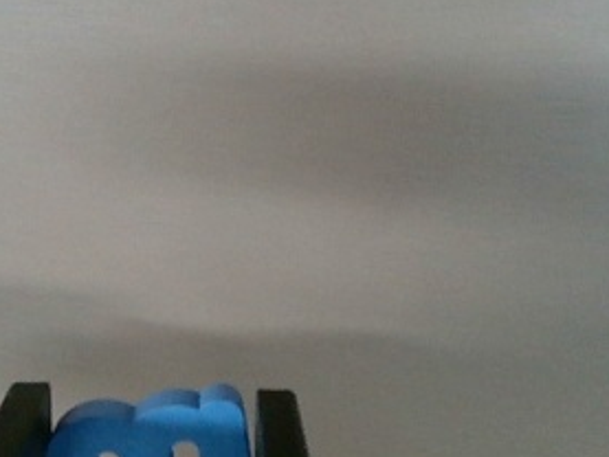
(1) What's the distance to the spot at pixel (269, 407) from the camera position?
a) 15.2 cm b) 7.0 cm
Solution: a)
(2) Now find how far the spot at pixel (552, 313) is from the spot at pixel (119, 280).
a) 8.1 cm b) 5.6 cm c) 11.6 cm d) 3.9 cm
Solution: c)
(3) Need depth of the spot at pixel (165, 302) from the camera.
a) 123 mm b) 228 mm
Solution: b)
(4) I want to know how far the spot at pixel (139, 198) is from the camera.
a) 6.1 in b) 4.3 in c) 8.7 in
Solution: c)
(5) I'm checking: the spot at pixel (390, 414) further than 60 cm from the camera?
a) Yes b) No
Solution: b)
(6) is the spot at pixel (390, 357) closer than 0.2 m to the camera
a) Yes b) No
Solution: b)
